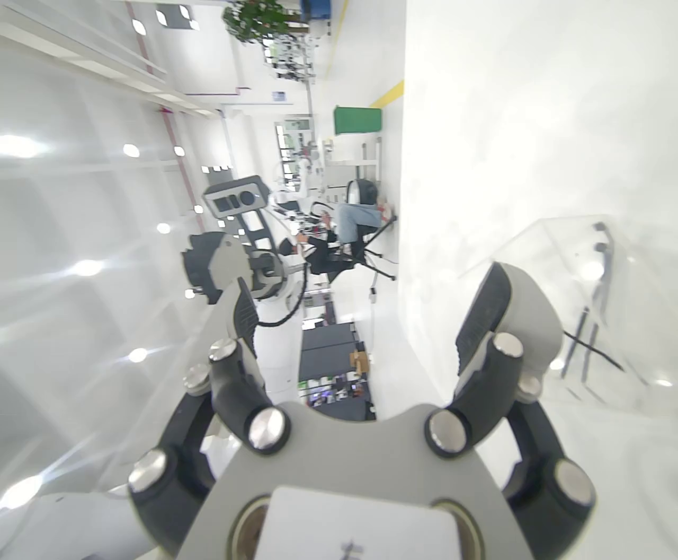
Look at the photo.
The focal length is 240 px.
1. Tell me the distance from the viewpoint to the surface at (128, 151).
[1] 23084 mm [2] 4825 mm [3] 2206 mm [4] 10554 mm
2
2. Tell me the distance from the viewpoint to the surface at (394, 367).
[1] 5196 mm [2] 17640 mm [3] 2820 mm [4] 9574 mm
3
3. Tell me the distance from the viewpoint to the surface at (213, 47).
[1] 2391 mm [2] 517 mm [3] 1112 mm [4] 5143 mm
4
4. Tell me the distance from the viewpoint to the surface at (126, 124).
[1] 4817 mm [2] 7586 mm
1
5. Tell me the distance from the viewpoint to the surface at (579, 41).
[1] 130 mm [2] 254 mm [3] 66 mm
1
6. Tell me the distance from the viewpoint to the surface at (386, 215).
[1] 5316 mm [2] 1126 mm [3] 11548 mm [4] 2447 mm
4
